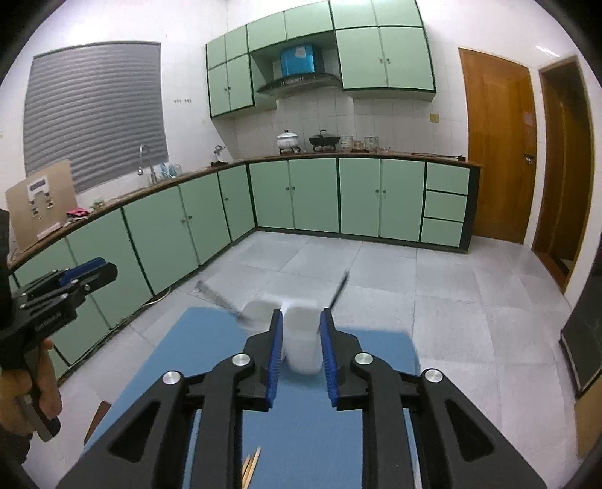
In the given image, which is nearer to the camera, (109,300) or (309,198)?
(109,300)

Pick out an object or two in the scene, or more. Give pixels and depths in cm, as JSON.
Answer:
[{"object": "mat", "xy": [301, 433], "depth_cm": 29.5}]

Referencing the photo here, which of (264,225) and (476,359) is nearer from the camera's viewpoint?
(476,359)

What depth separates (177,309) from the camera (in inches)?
55.04

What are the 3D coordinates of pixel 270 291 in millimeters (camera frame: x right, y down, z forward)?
(-202, 240, 1528)

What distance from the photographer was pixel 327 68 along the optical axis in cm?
186.4

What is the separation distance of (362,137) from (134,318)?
260.8cm

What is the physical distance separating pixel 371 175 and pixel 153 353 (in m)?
1.86

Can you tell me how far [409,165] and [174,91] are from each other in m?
2.40

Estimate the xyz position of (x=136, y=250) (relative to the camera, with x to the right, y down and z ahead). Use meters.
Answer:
(-1.117, -0.038, 1.280)

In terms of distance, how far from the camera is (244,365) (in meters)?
0.07

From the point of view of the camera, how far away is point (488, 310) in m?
1.06

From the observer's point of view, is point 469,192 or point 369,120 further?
point 369,120

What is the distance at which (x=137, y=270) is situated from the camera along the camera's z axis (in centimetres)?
130.0

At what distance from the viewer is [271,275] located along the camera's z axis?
1.71 metres

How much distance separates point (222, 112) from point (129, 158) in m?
1.18

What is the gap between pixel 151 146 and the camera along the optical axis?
5.487ft

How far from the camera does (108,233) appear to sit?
106.9cm
